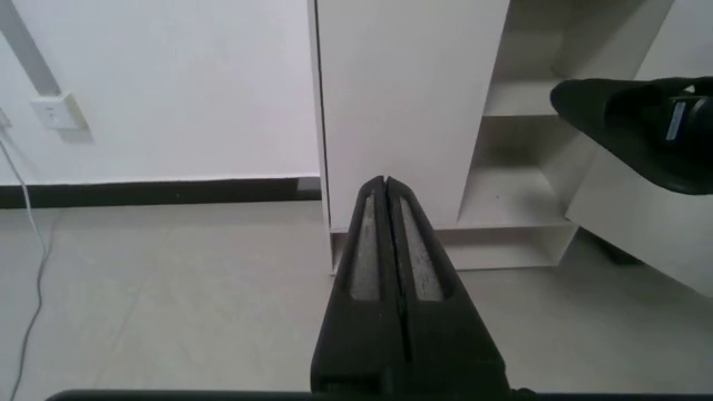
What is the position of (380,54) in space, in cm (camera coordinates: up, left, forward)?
(17.0, -2.9, 41.0)

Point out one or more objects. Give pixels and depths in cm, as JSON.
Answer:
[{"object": "black slippers", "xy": [635, 117], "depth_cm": 31.2}]

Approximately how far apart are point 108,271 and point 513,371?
0.73 metres

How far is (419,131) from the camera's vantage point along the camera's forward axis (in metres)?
0.48

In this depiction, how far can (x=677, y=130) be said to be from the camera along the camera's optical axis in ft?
0.92

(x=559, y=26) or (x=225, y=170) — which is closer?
(x=559, y=26)

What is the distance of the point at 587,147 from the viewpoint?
1.840 ft

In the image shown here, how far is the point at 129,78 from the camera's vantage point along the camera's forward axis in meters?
0.63

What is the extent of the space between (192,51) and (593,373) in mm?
833

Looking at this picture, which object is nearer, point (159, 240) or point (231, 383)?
point (231, 383)

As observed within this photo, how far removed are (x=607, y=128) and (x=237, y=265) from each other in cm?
60.7

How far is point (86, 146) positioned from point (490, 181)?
31.15 inches

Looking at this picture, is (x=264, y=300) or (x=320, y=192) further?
(x=320, y=192)

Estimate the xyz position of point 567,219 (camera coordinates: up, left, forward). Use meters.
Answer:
(-0.026, -0.360, 0.609)

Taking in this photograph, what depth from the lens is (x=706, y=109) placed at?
0.883ft

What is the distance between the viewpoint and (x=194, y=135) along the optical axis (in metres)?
0.71

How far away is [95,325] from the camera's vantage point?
599mm

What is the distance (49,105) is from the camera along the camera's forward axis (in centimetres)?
63.5
